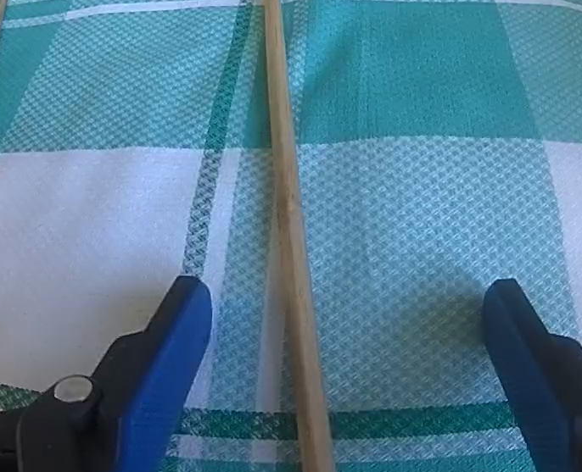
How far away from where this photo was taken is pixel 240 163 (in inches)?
5.84

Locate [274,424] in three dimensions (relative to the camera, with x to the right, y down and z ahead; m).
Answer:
(-0.004, 0.043, 0.113)

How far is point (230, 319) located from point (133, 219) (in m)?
0.041

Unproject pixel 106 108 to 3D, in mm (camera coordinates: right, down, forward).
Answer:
(-62, -40, 163)

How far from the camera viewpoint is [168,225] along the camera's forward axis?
0.460ft

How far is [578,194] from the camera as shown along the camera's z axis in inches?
5.22

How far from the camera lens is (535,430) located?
0.078 m

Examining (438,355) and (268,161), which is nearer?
(438,355)

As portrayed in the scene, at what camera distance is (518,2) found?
17.6cm

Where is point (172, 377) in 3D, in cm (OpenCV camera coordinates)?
(-2.2, 2.7, 9.4)

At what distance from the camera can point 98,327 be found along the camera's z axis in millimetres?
127

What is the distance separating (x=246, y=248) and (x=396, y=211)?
40 mm

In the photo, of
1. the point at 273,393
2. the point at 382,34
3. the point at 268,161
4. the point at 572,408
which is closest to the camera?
the point at 572,408

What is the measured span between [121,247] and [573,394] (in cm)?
11.4

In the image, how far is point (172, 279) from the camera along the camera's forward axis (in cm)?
13.2

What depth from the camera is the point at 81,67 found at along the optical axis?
17.7 centimetres

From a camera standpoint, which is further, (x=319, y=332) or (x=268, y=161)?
(x=268, y=161)

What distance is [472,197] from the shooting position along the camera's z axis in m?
0.136

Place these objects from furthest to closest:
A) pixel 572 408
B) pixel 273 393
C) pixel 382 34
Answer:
pixel 382 34 → pixel 273 393 → pixel 572 408

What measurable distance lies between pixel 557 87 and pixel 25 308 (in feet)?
0.584

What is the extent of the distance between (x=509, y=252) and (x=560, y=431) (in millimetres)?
66

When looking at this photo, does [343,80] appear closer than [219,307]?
No
